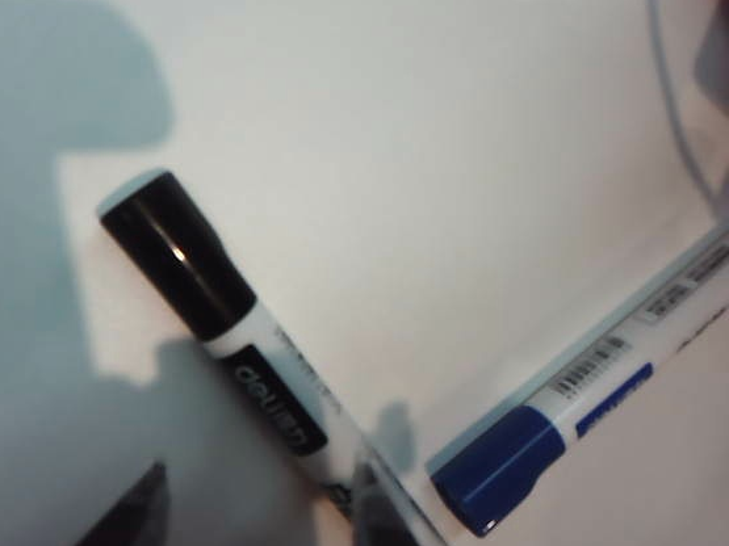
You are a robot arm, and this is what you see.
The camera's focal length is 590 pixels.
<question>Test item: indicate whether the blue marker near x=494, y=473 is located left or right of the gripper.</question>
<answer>Pretty sure it's right.</answer>
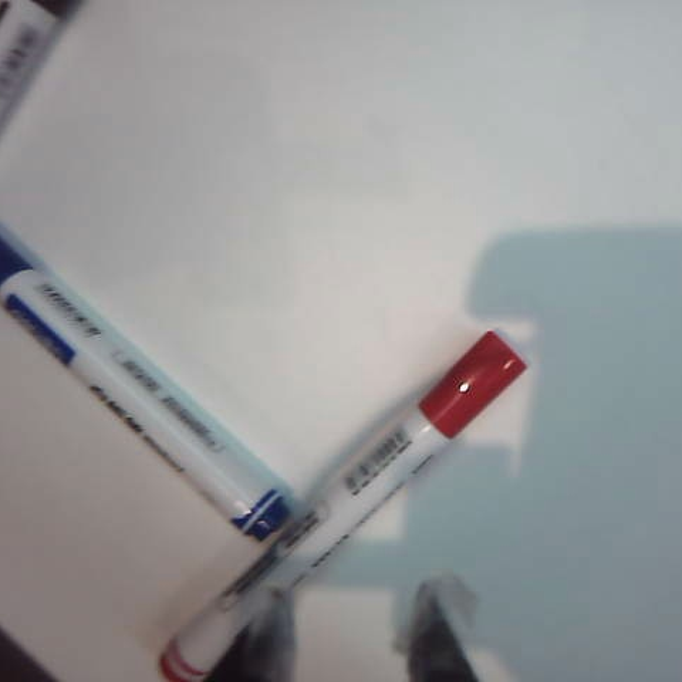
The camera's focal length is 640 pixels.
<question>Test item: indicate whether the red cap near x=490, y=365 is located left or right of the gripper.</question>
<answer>Pretty sure it's right.</answer>
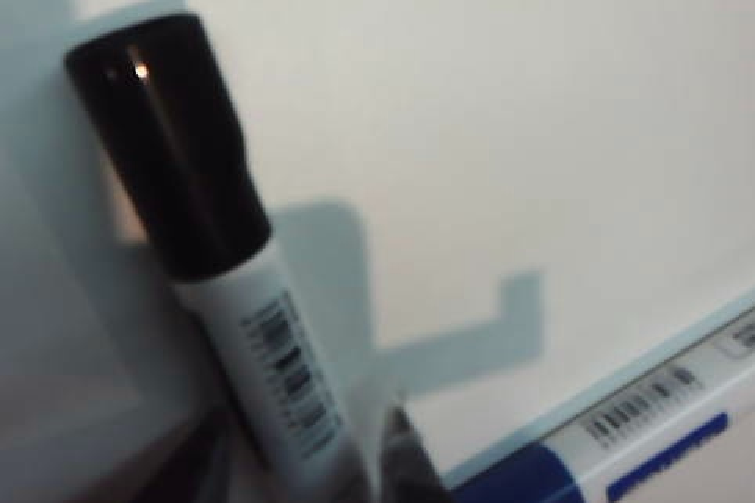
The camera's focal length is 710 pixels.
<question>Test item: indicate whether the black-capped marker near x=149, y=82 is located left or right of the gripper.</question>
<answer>Pretty sure it's left.</answer>
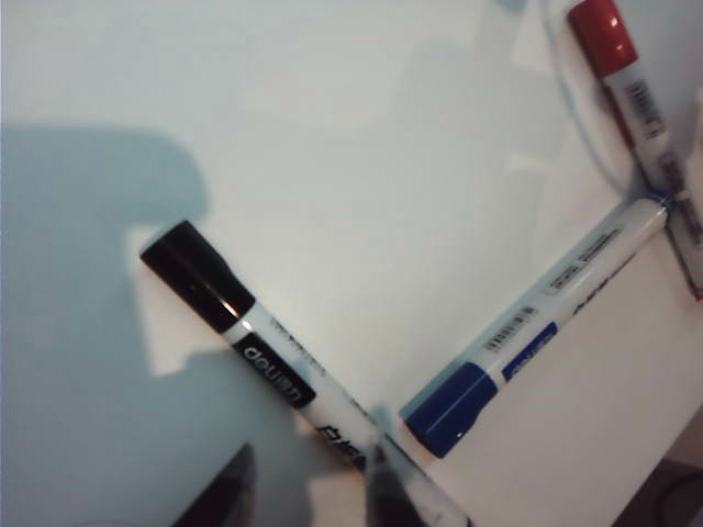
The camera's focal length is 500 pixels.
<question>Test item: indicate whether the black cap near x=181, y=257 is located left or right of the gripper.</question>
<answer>Pretty sure it's left.</answer>
